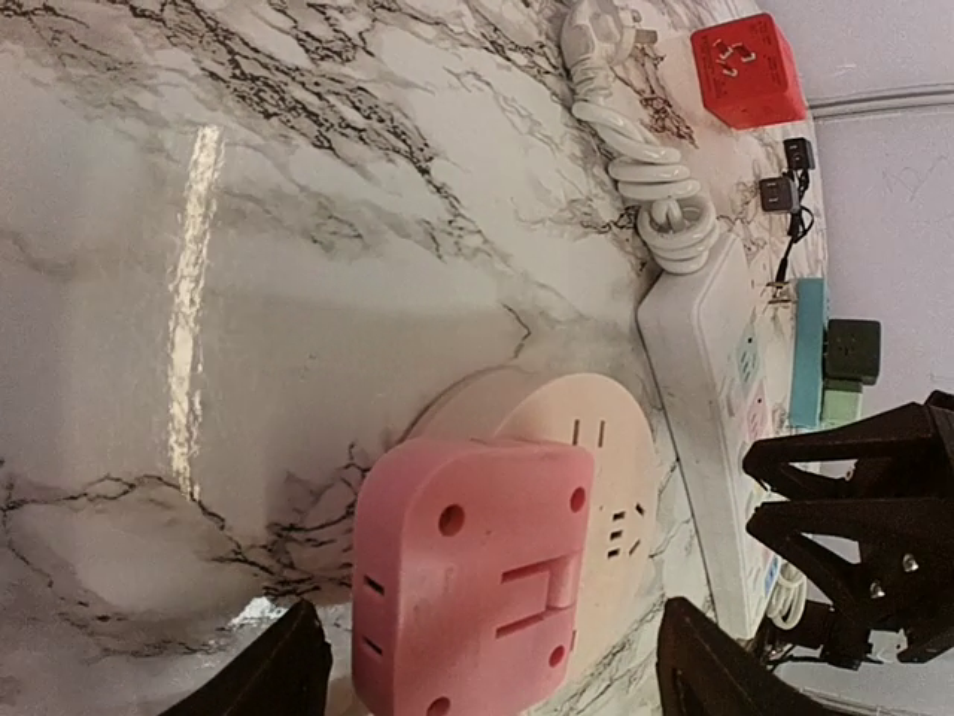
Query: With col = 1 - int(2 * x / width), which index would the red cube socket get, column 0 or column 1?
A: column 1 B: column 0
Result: B: column 0
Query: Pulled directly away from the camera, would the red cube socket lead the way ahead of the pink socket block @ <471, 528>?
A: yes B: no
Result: A: yes
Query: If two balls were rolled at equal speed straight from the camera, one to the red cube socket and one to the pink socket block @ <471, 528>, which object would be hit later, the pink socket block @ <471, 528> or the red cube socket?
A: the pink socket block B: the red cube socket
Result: B: the red cube socket
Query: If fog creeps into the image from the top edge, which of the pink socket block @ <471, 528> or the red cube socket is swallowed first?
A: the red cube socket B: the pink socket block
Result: A: the red cube socket
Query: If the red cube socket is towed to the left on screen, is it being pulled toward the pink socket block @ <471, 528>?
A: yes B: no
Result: A: yes
